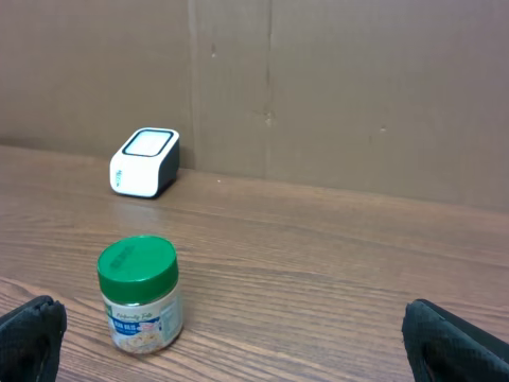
How far must I translate sideways so my jaws align with the green-lidded jar?
1: left 0.08 m
2: right 0.08 m
1
I'd like the distance from the camera to the green-lidded jar.
1: 1.25 m
2: 0.12 m
3: 0.58 m
4: 0.27 m
4
